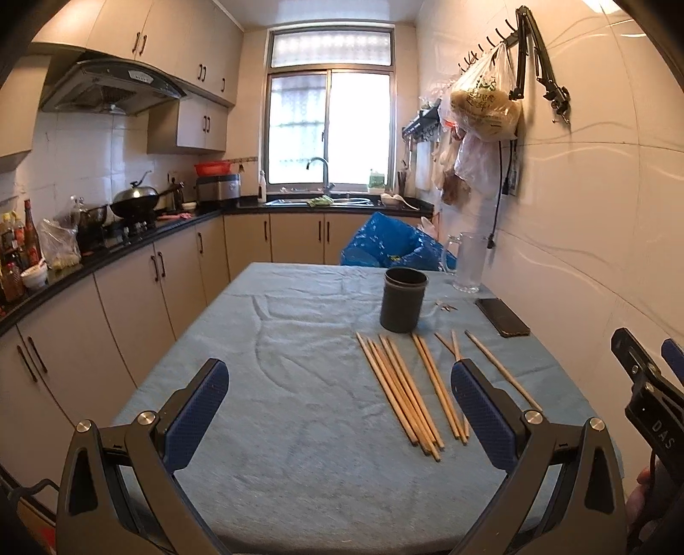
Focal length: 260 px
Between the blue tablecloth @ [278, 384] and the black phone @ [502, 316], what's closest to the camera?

The blue tablecloth, it seems.

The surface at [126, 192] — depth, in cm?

97.0 centimeters.

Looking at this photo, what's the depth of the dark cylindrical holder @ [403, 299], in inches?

I'd say 17.4 inches.

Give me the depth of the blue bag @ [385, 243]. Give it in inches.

The depth is 40.7 inches.

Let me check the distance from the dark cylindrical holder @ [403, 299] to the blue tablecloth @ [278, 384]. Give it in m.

About 0.247 meters.

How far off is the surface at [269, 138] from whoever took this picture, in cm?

Depth: 203.7 centimeters.

